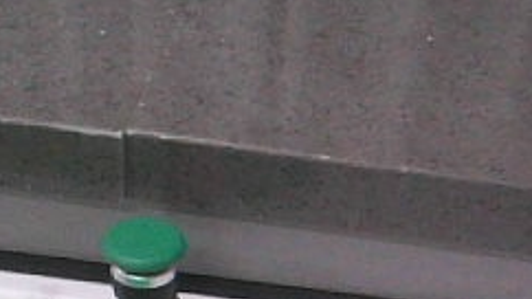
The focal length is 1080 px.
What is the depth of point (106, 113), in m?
0.53
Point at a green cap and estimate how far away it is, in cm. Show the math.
Position in the image: (141, 247)
Opposite edges: (102, 246), (185, 246)
Span in the image = 185 - 102 = 83 px
Physical span ≈ 3.7 cm
Depth = focal length × physical span / span in the image = 1080 × 3.7 / 83 = 48.1 cm
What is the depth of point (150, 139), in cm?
52.2
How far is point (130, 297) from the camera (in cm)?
48.6
